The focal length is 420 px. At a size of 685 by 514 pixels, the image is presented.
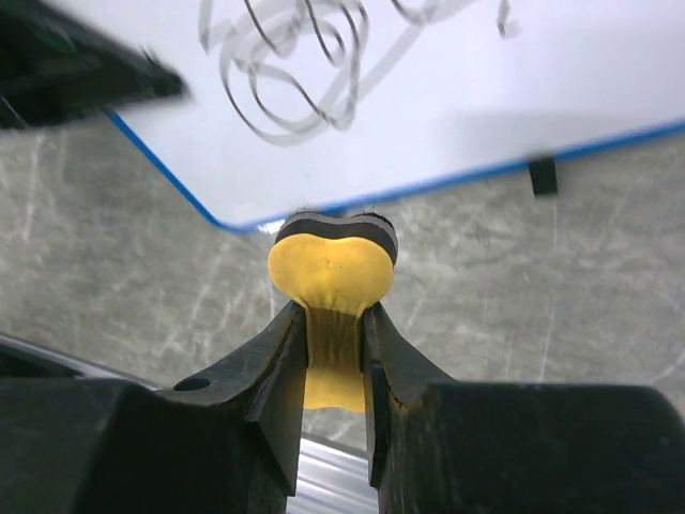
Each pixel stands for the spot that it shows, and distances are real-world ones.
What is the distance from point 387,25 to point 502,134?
0.086 m

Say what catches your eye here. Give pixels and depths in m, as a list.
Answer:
- yellow eraser block [330, 268]: 0.118 m

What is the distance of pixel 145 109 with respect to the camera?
22.5 cm

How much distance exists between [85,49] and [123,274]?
24.0 cm

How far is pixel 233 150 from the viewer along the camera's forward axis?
24.3 cm

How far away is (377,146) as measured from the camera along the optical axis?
0.235 meters

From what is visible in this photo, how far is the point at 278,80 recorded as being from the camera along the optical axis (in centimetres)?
20.7

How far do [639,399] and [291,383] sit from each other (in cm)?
8.1

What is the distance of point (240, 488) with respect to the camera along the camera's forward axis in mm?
66

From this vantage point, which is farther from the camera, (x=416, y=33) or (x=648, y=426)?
(x=416, y=33)

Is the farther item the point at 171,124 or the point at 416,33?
the point at 171,124

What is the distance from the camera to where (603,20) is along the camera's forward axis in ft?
0.582

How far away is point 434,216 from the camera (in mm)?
283

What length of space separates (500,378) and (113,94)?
0.296 m

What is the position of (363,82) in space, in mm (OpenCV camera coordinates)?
(6, -84, 205)

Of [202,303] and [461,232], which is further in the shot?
[202,303]

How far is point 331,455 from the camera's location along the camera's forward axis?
365 millimetres

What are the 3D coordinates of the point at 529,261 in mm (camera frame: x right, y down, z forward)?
(116, 4, 272)
